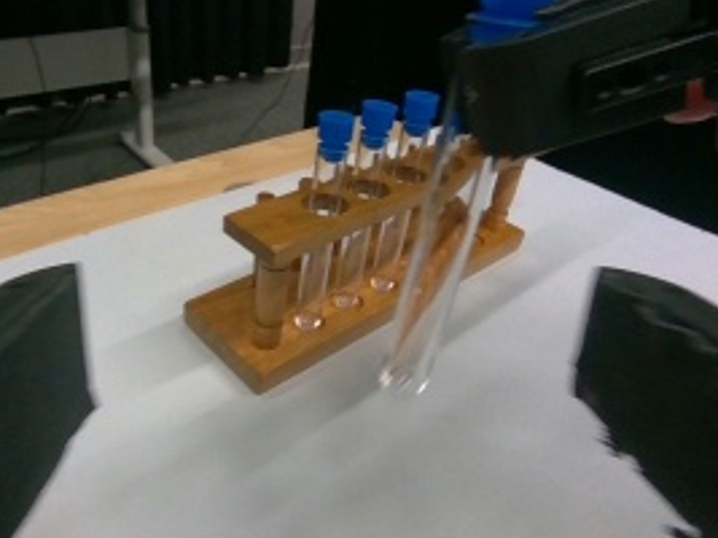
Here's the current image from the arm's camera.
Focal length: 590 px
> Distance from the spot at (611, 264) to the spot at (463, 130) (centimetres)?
34.8
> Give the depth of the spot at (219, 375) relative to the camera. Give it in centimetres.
29.0
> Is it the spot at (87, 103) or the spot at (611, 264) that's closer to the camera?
spot at (611, 264)
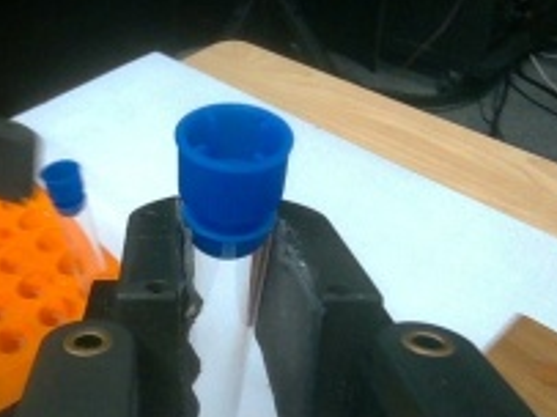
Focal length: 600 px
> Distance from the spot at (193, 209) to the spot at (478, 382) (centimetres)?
3.6
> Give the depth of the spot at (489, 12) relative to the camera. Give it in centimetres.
150.3
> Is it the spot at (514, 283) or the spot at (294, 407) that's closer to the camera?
spot at (294, 407)
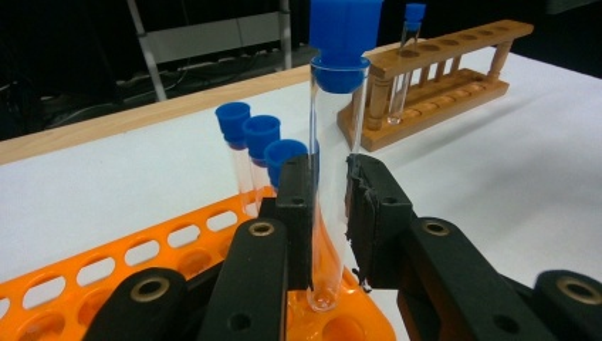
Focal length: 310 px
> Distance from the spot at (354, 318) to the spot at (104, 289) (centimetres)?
12.1
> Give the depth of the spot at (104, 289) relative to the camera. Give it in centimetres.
15.0
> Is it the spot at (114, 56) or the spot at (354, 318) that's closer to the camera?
spot at (354, 318)
